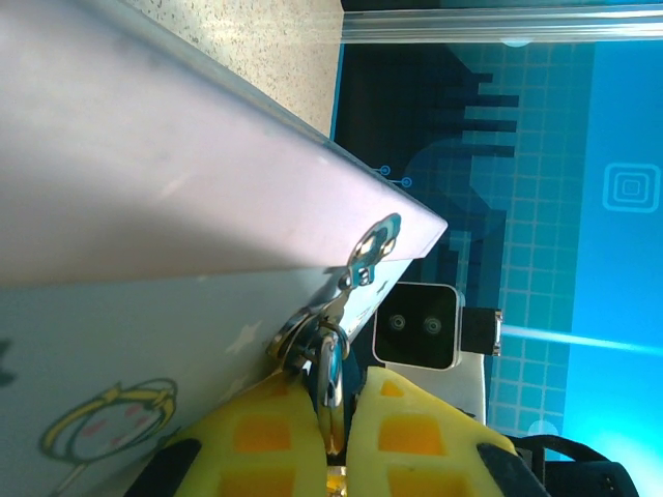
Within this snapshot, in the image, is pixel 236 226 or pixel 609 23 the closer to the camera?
pixel 236 226

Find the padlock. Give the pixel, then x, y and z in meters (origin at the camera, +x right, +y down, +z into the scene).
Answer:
(329, 373), at (0.000, 0.024, 0.077)

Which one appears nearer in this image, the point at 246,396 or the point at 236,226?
the point at 236,226

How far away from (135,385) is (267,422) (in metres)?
0.022

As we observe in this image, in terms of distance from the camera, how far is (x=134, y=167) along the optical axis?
1.73 inches

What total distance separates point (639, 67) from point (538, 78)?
0.478 ft

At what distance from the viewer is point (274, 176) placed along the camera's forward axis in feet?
0.202

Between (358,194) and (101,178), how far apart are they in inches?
2.03

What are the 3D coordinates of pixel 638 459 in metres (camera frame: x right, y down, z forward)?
(0.455, 0.313, 0.591)

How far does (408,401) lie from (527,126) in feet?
2.299

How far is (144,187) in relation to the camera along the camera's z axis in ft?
0.151

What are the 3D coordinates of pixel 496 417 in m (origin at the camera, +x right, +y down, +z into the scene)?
(0.265, 0.273, 0.642)

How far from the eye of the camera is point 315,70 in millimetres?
547

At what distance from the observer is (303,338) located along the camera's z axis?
0.092 m

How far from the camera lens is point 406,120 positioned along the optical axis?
70.6 cm

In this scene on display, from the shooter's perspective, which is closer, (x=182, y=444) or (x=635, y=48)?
(x=182, y=444)

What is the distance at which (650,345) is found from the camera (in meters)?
0.598

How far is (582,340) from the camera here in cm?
61.9
